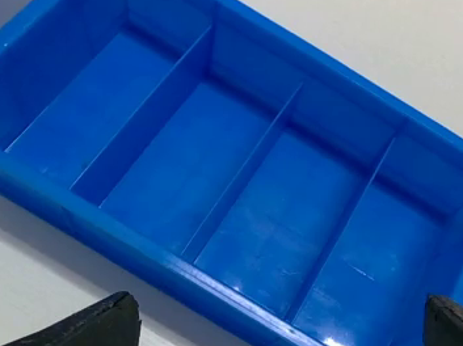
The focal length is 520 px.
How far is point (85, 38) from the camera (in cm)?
39.2
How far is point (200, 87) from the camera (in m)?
0.435
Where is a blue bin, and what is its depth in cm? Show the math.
Pixel: (139, 110)
Edges: (4, 27), (460, 302)
Size in pixels = √((460 - 4)² + (302 - 27)²) = 533 px
Real size ≈ 34.3 cm
Distance from the camera = focal length × real size / size in pixels = 520 × 34.3 / 533 = 33.5 cm
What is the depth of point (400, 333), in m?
0.391
